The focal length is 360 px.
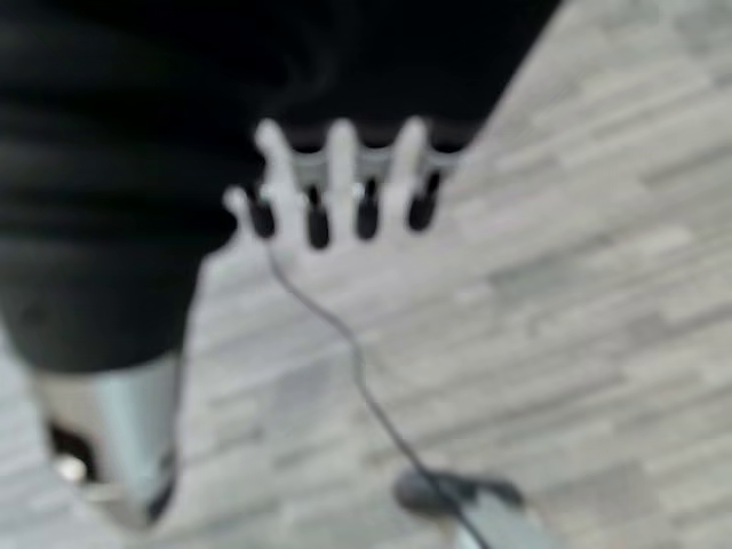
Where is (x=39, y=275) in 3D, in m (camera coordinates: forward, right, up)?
(0.061, -0.053, 0.003)

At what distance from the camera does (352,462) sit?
56.2cm

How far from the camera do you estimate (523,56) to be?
61 mm

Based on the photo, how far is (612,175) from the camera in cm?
63.4

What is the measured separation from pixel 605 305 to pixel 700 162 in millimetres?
313

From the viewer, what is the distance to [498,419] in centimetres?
56.5

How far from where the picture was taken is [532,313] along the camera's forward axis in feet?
1.96

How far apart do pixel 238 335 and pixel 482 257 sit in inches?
17.87

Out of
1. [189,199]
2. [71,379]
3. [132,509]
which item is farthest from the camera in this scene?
[132,509]

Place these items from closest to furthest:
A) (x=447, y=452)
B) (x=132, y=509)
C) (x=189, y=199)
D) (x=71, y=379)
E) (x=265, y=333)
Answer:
(x=189, y=199)
(x=71, y=379)
(x=132, y=509)
(x=447, y=452)
(x=265, y=333)

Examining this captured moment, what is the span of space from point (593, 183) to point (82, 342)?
76.1 centimetres

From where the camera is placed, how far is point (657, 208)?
608 millimetres

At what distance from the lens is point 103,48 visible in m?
0.04

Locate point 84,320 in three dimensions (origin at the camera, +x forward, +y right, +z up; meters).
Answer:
(0.071, -0.053, -0.006)

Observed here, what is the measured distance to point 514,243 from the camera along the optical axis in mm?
631

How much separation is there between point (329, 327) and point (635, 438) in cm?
48.7

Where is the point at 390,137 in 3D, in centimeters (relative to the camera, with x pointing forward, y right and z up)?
(7.9, 0.9, 3.4)

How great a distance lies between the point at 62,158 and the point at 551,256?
2.247 feet

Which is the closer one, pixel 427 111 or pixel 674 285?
pixel 427 111

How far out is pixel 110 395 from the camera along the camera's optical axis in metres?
0.12

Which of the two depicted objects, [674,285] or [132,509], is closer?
[132,509]

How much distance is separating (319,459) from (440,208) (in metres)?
0.48
